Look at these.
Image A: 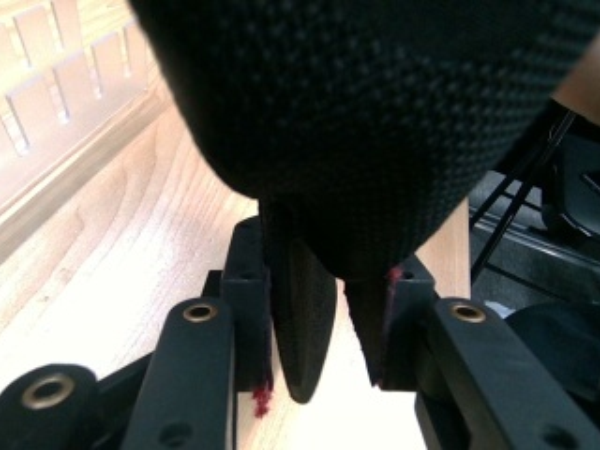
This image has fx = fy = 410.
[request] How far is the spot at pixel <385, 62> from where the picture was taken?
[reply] 56 mm.
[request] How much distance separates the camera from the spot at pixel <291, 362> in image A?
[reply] 88 mm.
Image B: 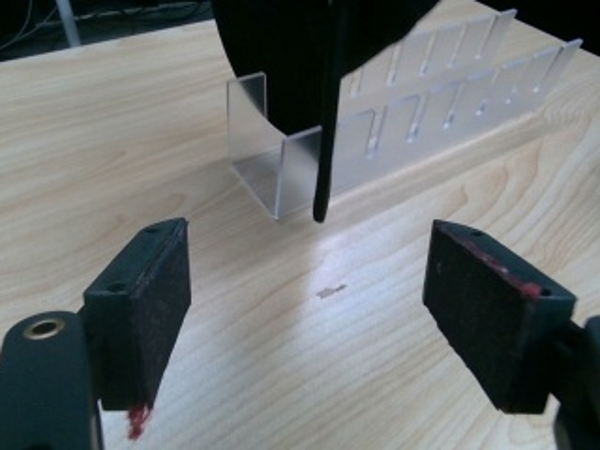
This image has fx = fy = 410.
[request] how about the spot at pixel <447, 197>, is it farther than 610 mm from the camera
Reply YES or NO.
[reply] NO.
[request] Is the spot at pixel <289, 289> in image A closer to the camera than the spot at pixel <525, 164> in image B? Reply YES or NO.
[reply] YES.
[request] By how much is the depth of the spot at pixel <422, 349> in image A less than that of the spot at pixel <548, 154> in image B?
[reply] 399 mm.
